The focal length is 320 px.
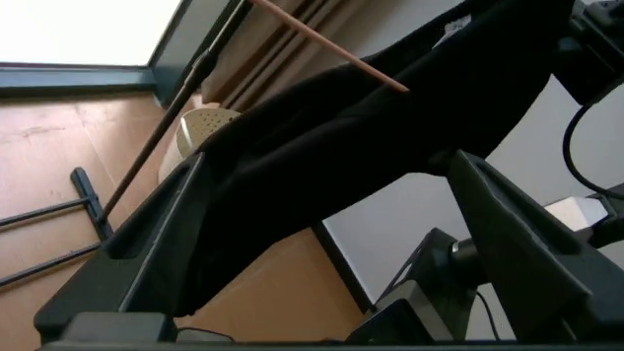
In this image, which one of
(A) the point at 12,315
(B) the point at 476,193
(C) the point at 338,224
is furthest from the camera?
(C) the point at 338,224

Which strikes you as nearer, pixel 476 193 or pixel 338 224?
pixel 476 193

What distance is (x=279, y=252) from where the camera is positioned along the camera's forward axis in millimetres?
1492

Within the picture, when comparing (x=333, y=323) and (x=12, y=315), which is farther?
(x=333, y=323)

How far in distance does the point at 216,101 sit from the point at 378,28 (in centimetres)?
83.6

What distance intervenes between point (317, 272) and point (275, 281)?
278 millimetres

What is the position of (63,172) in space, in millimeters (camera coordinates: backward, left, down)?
(-1082, 852, -12)

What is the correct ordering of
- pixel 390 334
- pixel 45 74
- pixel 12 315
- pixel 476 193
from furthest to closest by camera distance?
pixel 45 74, pixel 12 315, pixel 390 334, pixel 476 193

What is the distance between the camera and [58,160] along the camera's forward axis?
1.087 m

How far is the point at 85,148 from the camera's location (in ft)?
3.822

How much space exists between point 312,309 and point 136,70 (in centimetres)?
133.8

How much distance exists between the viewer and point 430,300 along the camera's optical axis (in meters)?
0.524

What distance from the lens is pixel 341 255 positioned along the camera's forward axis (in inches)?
65.61

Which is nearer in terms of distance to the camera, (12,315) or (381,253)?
(12,315)

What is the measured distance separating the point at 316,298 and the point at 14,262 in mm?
1123

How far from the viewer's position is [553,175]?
1.064 meters

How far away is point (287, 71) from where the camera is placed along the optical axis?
55.13 inches

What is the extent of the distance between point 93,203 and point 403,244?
4.077 feet

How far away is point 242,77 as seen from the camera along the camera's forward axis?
147.2 cm

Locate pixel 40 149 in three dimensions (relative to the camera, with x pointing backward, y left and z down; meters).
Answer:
(-1.066, 0.917, -0.088)

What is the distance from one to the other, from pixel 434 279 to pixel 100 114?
1.340 metres

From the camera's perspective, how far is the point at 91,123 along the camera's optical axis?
1.224m

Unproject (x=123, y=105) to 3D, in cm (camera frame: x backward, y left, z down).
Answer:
(-135.2, 80.3, -29.7)
